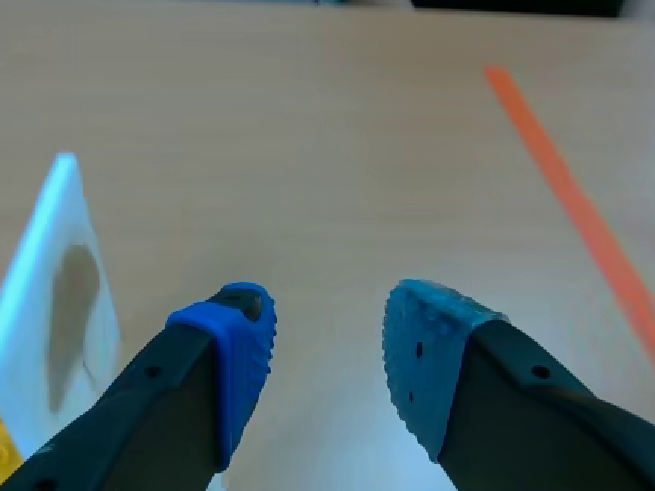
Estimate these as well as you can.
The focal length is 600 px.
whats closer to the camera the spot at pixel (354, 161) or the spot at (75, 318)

the spot at (75, 318)

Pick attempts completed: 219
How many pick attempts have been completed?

219 pick attempts

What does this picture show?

A gripper with two blue-tipped fingers is held open over a pale wooden-looking surface, with a white object at the left and an orange strip at the right.

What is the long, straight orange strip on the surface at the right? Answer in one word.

Tape

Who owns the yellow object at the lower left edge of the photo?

Can't tell from the photo.

